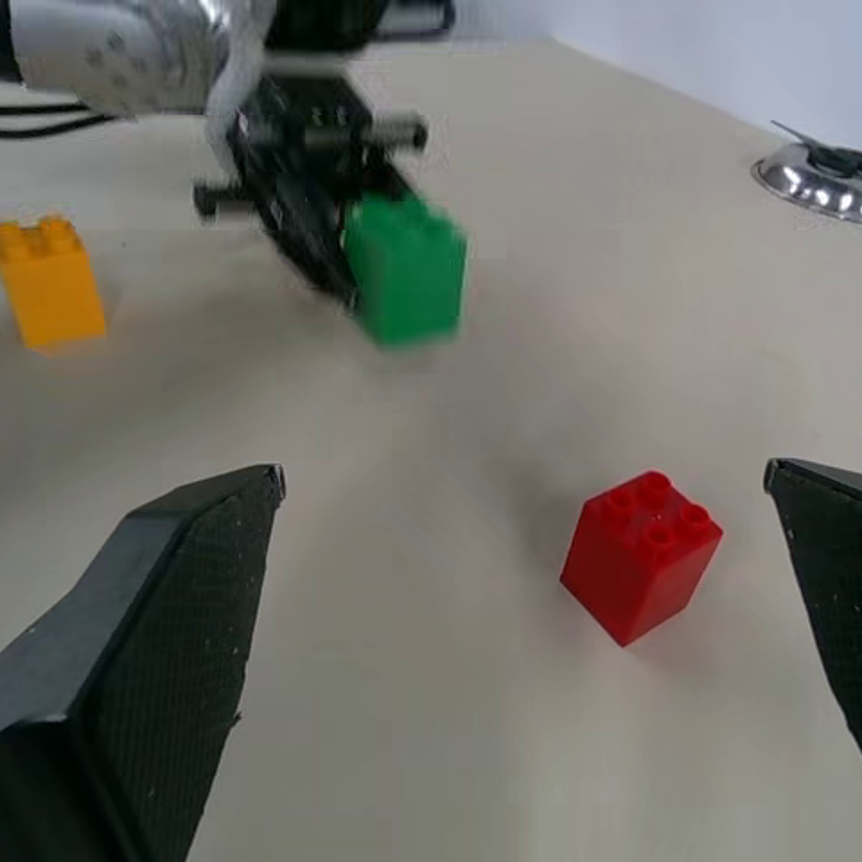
If the image's left-right axis were kept as is, which side of the green cube near [404, 250] would the red cube near [643, 546] be on: right or left? Answer in JSON.
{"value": "right"}
Is it false or true that the red cube near [643, 546] lies on the side of the orange-yellow cube near [45, 268] opposite the right? Answer in JSON.
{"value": "false"}
Keeping the orange-yellow cube near [45, 268] visible while masking the green cube near [404, 250], from which side of the image should a card slide in: right or left? Answer in JSON.
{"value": "right"}
If the screen darkens row by row starting at the bottom, which of the orange-yellow cube near [45, 268] or the red cube near [643, 546] goes dark first? Answer in JSON.
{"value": "the red cube"}
